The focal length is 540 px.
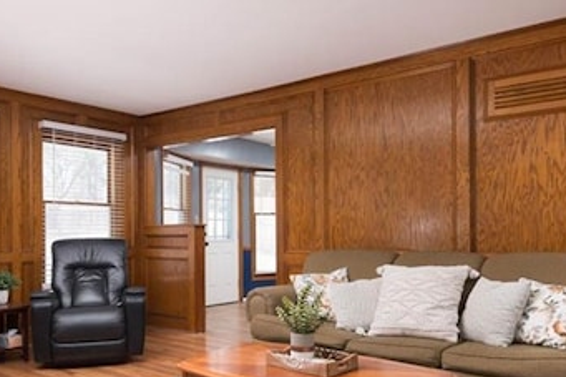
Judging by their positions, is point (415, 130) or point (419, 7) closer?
point (419, 7)

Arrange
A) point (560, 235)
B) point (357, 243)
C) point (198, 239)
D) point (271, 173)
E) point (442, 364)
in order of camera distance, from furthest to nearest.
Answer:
point (271, 173) → point (198, 239) → point (357, 243) → point (560, 235) → point (442, 364)

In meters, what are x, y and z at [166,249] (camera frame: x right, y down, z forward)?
(-1.30, 0.69, 5.87)

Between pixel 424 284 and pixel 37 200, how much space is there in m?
3.70

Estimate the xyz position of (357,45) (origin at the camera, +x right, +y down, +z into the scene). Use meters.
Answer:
(0.53, -1.04, 4.18)

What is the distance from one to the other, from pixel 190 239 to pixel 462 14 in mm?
3290

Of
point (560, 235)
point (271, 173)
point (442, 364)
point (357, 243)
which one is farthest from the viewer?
point (271, 173)

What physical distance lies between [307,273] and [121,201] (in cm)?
265

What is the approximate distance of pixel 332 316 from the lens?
371 centimetres

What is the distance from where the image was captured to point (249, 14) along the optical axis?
11.4 feet

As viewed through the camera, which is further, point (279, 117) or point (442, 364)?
point (279, 117)

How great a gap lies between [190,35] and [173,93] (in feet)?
5.21

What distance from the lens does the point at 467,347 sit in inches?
119

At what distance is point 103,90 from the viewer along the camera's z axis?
509 cm

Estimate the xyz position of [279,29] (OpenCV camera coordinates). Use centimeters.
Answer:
(-4, -106, 376)

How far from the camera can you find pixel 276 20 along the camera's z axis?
3.61 m

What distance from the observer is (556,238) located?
12.7ft

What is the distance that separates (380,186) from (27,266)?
11.0 ft

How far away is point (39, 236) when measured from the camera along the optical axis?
5040mm

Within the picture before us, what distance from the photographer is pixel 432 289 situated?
3.37 m

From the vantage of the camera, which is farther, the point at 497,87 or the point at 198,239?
the point at 198,239

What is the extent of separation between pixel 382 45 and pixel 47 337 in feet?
11.2

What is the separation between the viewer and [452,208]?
4220mm
